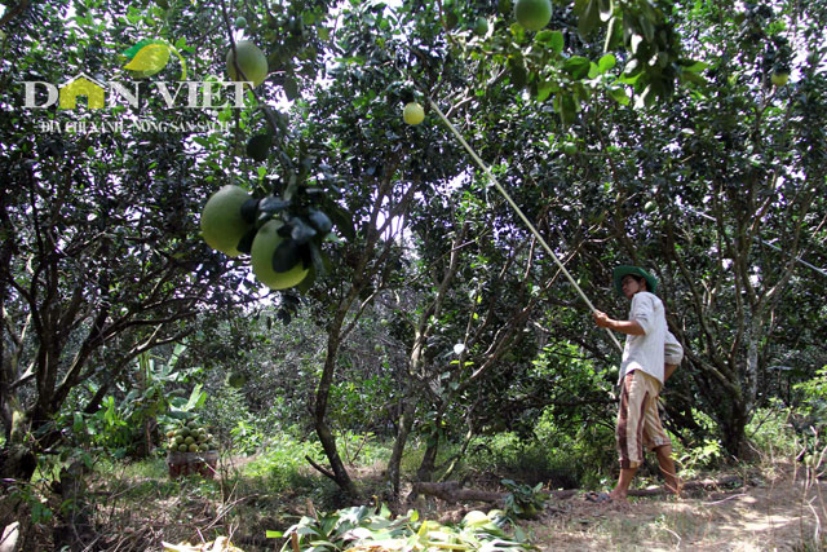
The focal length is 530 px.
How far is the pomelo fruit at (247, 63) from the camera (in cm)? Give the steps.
Edge pixels: (252, 41), (252, 86)
True span ~ 13.1 cm
Span in the image = 86 - 41 = 45 px
Distance from the camera = focal length * true span / span in the image = 530 * 13.1 / 45 = 154.3 cm
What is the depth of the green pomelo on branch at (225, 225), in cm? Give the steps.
Edge pixels: (227, 184), (227, 256)
True span ~ 16.1 cm
Span in the image = 256 - 184 = 72 px
Distance from the camera = focal length * true span / span in the image = 530 * 16.1 / 72 = 118.5 cm
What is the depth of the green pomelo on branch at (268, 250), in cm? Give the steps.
Edge pixels: (261, 226), (295, 286)
True span ~ 14.0 cm
Span in the image = sqrt((295 - 261)**2 + (286 - 226)**2) = 69 px
Distance from the camera = focal length * true span / span in the image = 530 * 14.0 / 69 = 107.5 cm
